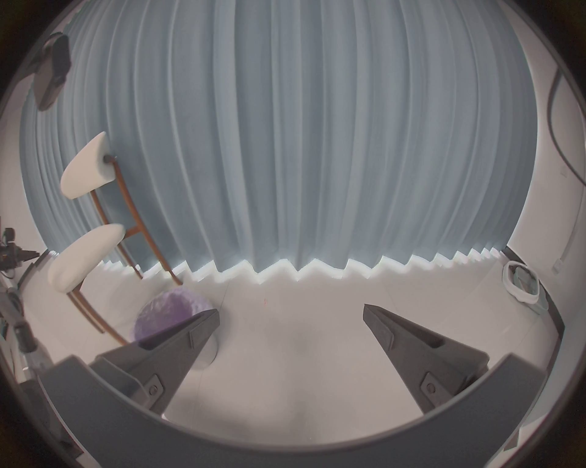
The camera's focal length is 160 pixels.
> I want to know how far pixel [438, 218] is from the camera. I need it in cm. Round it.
The depth is 65 centimeters.
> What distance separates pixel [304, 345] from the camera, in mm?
It's roughly 511 millimeters from the lens.
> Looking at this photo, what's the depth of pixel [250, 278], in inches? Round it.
I'd estimate 32 inches.
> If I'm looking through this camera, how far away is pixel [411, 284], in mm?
About 703 millimeters.
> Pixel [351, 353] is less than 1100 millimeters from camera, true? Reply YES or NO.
YES
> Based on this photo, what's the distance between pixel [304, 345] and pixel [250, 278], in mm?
438 millimeters
